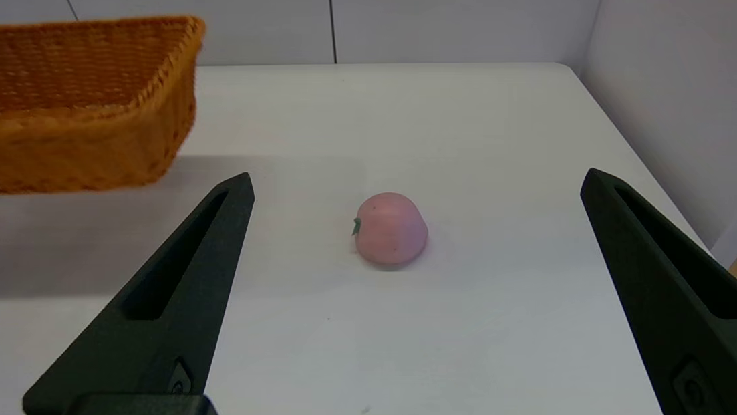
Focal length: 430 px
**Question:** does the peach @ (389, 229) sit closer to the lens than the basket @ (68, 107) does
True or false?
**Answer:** True.

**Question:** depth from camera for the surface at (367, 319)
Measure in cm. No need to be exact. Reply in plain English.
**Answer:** Along the camera's viewing axis, the surface at (367, 319) is 33 centimeters out.

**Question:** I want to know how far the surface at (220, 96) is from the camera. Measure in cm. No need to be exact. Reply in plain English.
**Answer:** From the viewpoint of this photo, the surface at (220, 96) is 64 centimeters away.

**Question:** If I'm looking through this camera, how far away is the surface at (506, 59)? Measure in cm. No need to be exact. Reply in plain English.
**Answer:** Along the camera's viewing axis, the surface at (506, 59) is 69 centimeters out.

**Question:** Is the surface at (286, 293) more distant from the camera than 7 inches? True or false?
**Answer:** True.

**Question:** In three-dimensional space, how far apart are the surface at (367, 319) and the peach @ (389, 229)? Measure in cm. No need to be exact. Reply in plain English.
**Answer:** The direct distance between the surface at (367, 319) and the peach @ (389, 229) works out to 7 centimeters.

